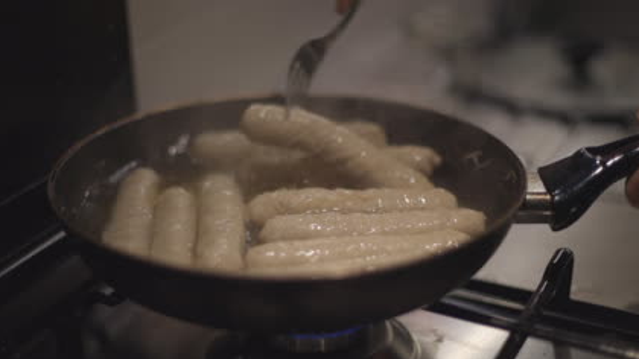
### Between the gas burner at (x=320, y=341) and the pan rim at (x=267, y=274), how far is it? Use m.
0.082m

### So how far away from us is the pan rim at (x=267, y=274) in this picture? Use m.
0.520m

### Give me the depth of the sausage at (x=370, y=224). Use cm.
60.7cm

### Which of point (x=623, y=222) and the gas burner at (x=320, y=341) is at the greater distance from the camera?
Point (x=623, y=222)

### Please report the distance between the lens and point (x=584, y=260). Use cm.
70.1cm

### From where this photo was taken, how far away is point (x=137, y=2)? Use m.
0.741m

